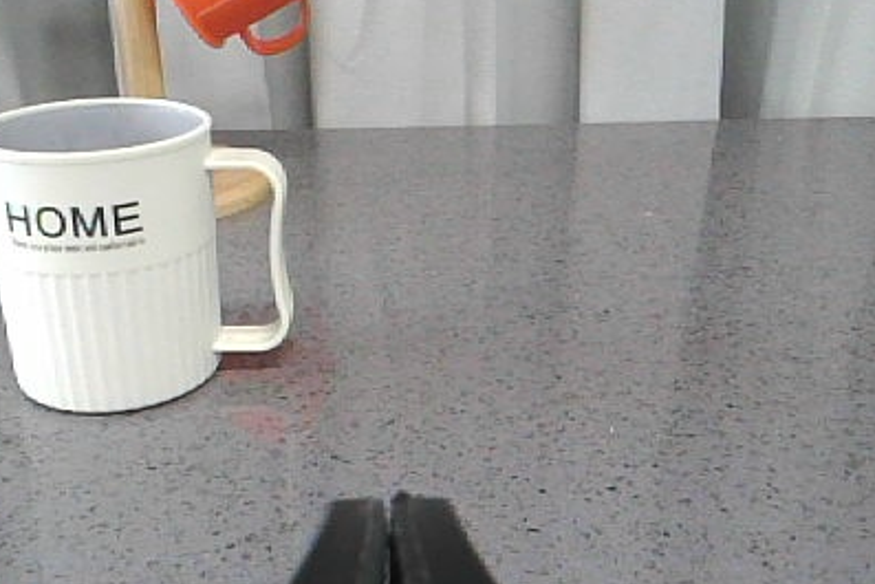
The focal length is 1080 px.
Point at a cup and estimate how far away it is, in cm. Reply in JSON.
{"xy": [111, 252], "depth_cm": 36.2}
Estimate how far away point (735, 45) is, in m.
0.741
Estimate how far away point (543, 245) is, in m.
0.533
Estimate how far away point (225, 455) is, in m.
0.362
